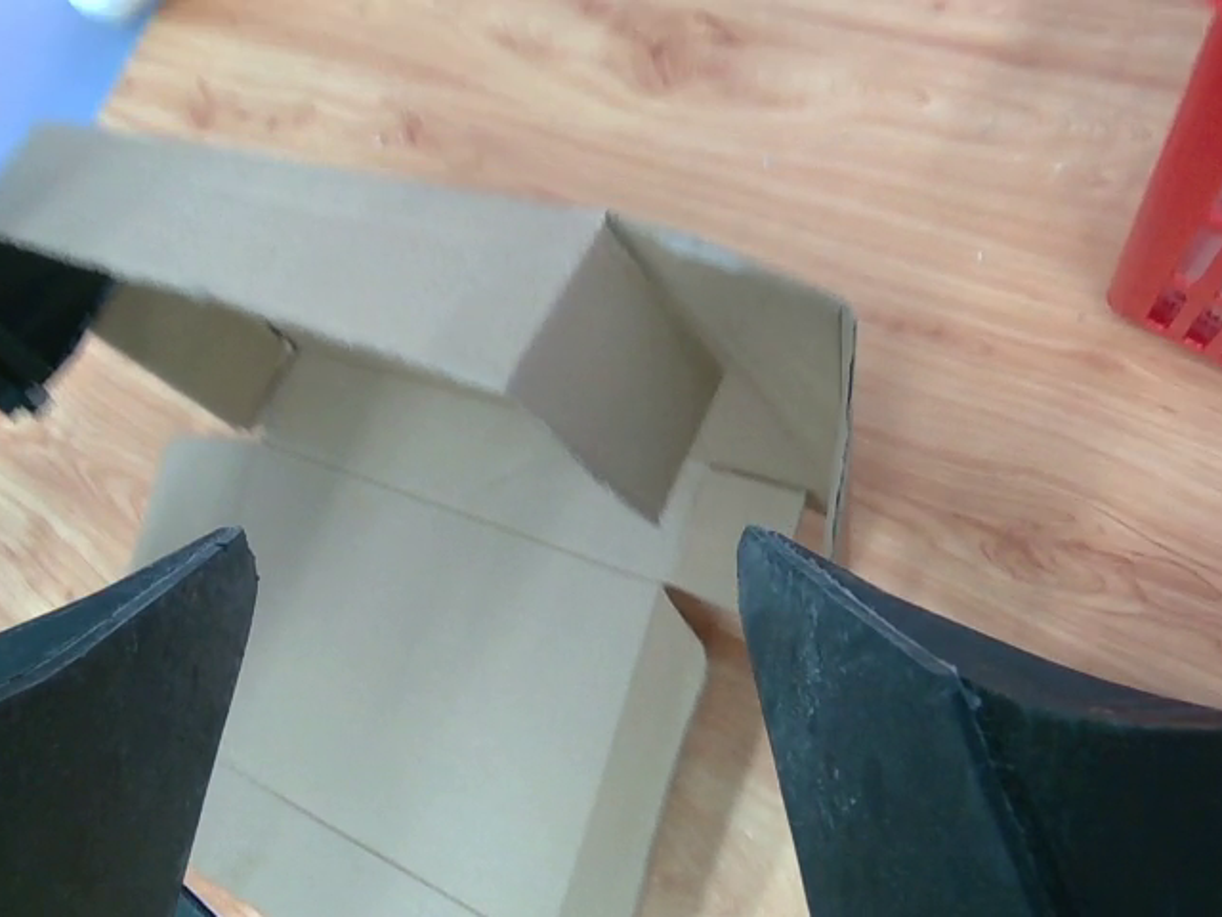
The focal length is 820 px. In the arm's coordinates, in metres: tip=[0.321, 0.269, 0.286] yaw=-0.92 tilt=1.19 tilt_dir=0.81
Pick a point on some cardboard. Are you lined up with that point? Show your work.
Cardboard: pixel (539, 392)
Going straight down, the gripper lands at: (694, 637)
Error right in the image ≈ 0.000 m
Error up in the image ≈ 0.046 m
Image right, in the arm's axes = (cos(yaw), sin(yaw)) = (cos(-0.92), sin(-0.92)) = (0.606, -0.796)
Image up, in the arm's axes = (-sin(yaw), cos(yaw)) = (0.796, 0.606)
Move = error right × image right + error up × image up = 0.000 × (0.606, -0.796) + 0.046 × (0.796, 0.606) = (0.037, 0.028) m
New position = tip + move = (0.321, 0.269) + (0.037, 0.028) = (0.358, 0.297) m
Length of the move = √(0.037² + 0.028²) = 0.046 m
Lined up (within 0.02 m)? 0.046 ≥ 0.02, so no
